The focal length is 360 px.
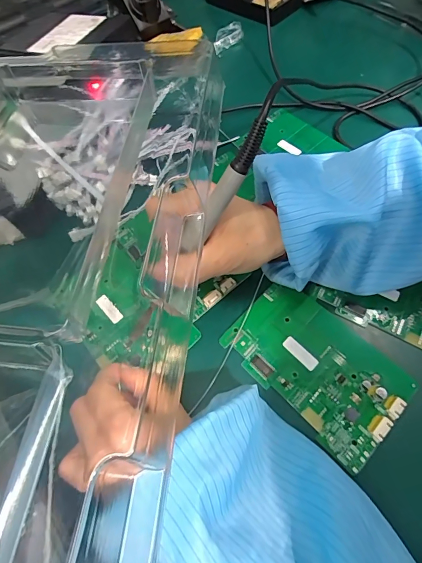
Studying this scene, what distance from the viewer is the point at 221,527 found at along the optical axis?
0.679 feet

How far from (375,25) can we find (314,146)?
1.053 ft

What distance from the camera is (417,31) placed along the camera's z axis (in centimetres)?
47.5

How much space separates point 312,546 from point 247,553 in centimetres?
4.5

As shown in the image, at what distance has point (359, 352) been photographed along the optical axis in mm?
295

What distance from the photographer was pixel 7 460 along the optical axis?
0.175 metres

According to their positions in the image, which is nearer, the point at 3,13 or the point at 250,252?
the point at 250,252

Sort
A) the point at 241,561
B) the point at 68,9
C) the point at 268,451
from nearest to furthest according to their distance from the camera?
1. the point at 241,561
2. the point at 268,451
3. the point at 68,9

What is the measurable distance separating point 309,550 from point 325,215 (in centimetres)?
19.6

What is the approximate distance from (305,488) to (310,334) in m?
0.106

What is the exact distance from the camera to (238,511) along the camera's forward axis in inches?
8.71

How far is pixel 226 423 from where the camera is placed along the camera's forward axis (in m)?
0.228

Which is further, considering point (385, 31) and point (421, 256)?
point (385, 31)

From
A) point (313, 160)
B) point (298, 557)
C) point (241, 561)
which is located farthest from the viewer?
point (313, 160)

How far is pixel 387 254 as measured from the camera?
28.5cm

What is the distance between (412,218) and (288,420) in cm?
17.8

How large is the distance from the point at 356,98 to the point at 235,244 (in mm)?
323

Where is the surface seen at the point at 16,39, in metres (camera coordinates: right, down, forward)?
(-0.317, -0.399, 0.546)

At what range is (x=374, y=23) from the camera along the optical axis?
1.712 ft

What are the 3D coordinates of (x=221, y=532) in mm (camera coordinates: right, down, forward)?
(6, 124, 205)

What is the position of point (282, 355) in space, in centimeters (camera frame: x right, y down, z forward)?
(5.9, 5.5, 30.0)

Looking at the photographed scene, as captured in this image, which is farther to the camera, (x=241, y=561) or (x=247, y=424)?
(x=247, y=424)

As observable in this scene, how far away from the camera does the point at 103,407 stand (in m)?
0.238
